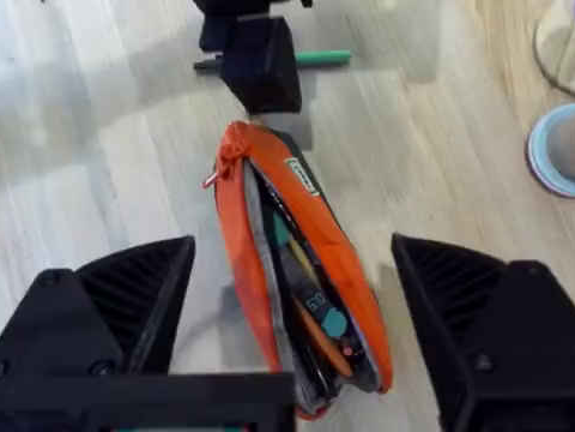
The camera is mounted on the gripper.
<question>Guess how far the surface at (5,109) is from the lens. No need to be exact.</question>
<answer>about 42 cm</answer>
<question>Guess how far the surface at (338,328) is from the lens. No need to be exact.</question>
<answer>about 34 cm</answer>
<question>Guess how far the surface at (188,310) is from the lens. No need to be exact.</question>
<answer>about 39 cm</answer>
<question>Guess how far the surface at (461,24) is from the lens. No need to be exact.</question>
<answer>about 40 cm</answer>
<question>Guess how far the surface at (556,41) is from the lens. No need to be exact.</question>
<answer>about 39 cm</answer>
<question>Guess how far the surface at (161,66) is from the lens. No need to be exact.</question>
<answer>about 41 cm</answer>
